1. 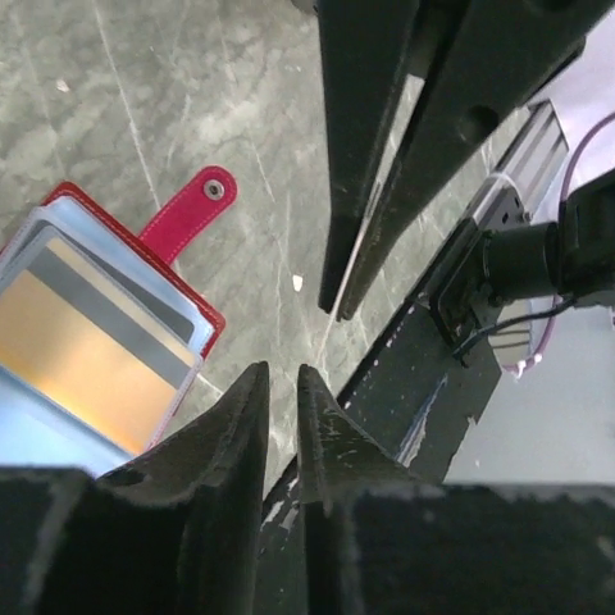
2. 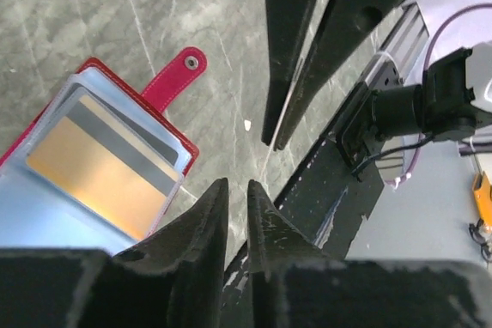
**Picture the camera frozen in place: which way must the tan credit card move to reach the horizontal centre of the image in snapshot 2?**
right

